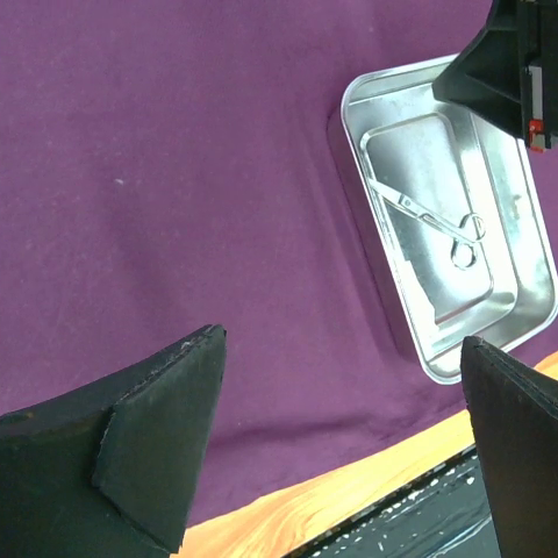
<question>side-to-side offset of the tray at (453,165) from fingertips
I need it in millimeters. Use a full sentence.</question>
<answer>Measured sideways from the fingers, the position of the tray is 93mm to the right.</answer>
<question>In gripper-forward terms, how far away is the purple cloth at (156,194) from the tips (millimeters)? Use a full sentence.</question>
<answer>The gripper's remaining advance to be level with the purple cloth is 153mm.</answer>
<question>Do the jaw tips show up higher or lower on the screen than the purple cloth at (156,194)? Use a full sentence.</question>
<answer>In the image, the jaw tips appear lower than the purple cloth at (156,194).</answer>
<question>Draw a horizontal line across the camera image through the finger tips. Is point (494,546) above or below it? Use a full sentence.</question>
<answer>Point (494,546) appears below the finger tips in the camera image.</answer>
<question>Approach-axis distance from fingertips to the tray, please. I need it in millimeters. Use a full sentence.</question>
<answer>In the gripper's forward direction, the gap from the tips to the tray measures 260mm.</answer>
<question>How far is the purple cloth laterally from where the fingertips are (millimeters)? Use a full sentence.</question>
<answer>Measured left/right from the fingertips, the purple cloth sits 127mm to the left.</answer>
